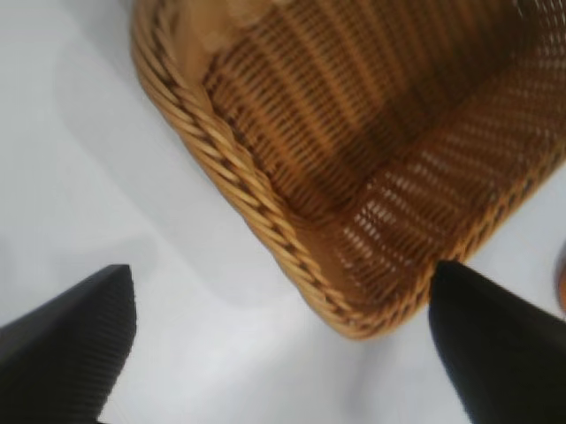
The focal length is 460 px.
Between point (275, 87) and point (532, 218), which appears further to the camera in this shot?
point (532, 218)

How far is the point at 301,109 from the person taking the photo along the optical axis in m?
0.268

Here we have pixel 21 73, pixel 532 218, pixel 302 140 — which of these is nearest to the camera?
pixel 21 73

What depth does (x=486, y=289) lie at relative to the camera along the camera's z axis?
101mm

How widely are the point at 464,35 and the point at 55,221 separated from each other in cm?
27.6

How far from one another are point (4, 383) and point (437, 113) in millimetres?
292

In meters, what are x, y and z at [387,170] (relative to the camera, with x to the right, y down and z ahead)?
(0.065, -0.020, 0.300)

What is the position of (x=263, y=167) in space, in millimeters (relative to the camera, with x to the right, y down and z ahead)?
(-14, -19, 267)

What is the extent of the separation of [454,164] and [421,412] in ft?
0.725

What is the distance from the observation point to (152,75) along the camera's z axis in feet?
0.541

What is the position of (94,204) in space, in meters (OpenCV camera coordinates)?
(-0.107, 0.003, 0.253)

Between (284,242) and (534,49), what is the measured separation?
0.232 metres

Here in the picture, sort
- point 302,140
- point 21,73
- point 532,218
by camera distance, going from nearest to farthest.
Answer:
point 21,73 → point 302,140 → point 532,218

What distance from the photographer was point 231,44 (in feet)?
0.806

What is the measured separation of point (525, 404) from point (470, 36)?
0.910ft

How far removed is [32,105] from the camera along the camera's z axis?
0.234 metres

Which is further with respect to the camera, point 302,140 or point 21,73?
point 302,140

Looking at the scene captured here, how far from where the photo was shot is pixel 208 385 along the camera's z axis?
0.299 m

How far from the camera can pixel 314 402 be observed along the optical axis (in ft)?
1.100

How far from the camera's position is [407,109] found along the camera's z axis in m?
0.299

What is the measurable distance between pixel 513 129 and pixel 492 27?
0.074 meters

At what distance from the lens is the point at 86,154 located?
247 mm

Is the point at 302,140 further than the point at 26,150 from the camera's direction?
Yes
